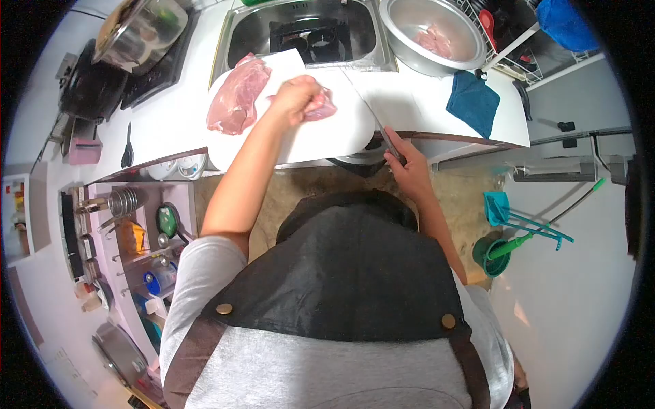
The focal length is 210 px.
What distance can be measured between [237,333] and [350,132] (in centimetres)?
38.0

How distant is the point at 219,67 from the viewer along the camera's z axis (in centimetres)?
41.5

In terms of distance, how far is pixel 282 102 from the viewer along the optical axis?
0.277 metres

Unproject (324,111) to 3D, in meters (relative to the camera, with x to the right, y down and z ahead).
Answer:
(0.006, -0.167, 0.343)

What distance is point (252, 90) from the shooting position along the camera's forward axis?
0.373 metres

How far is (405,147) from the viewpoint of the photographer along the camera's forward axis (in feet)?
1.075

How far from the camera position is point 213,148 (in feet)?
1.438

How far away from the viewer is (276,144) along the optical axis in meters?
0.303

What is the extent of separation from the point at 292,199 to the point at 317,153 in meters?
0.938

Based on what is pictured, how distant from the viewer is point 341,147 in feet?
1.311

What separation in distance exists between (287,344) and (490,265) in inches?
61.26

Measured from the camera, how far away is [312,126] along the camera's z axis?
1.307 feet

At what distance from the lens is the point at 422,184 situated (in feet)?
1.041

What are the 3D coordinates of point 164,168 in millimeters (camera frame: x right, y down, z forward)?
(-898, -214, 931)

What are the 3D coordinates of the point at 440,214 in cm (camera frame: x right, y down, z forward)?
(19.7, 1.3, 30.7)

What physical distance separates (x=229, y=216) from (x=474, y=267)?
5.548ft
